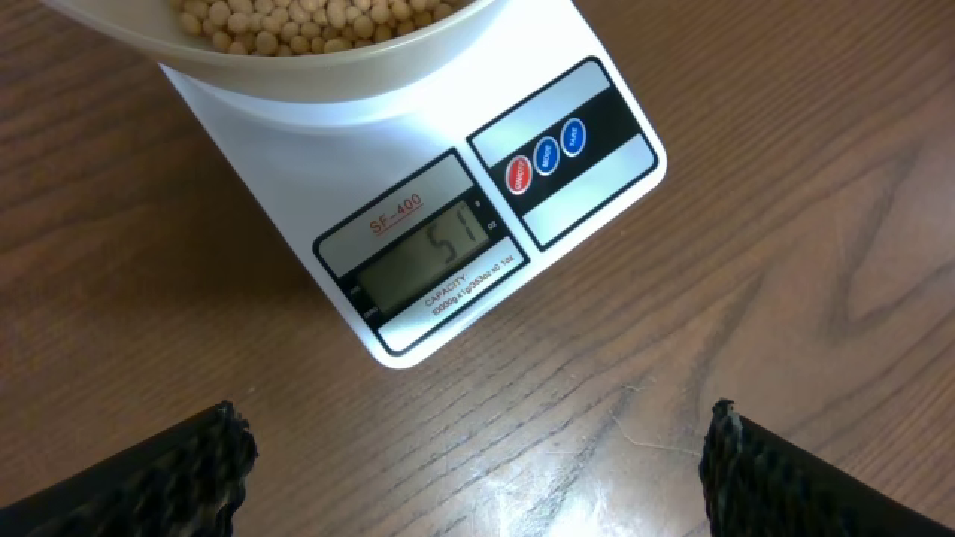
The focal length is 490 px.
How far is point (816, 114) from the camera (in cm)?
24.4
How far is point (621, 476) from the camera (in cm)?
21.4
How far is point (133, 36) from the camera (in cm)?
9.5
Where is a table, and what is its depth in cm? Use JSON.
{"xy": [746, 300], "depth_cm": 23.0}
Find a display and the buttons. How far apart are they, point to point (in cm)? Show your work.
Display: pixel (434, 258), depth ≈ 19.3 cm
Buttons: pixel (545, 154), depth ≈ 20.3 cm
Gap in the image plane ≈ 6.3 cm
Depth gap = 20.3 − 19.3 = 1.0 cm
Distance = √(gap in the image plane² + depth gap²) = √(6.3² + 1.0²) = 6.4 cm
